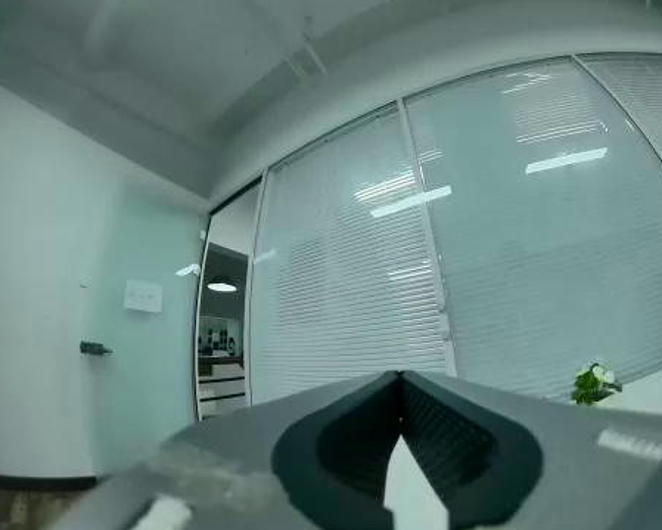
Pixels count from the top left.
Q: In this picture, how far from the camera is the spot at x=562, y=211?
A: 0.482 m.
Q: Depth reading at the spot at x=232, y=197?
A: 1.939 m.
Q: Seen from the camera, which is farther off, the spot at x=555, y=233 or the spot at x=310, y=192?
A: The spot at x=310, y=192.
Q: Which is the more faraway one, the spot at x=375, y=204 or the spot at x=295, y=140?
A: The spot at x=295, y=140.
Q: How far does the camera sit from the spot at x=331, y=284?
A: 1.033 m.
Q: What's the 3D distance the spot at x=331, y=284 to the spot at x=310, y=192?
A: 0.585 m.
